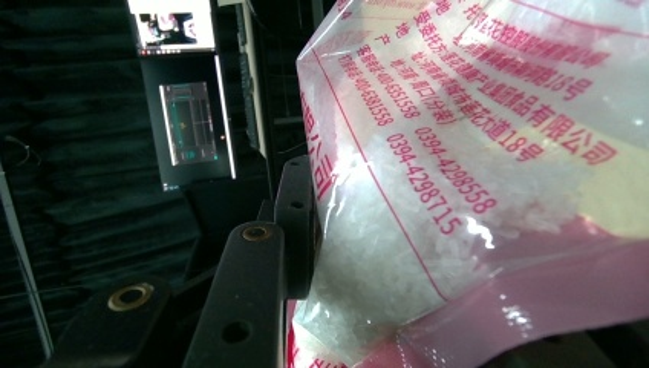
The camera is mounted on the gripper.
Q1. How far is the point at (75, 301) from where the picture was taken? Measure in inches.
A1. I'd estimate 79.1 in.

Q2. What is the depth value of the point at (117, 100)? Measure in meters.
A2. It's about 1.859 m away.

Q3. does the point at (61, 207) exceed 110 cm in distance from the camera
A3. Yes

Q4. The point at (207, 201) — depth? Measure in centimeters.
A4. 176.2 cm, roughly.

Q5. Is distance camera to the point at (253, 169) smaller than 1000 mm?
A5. No

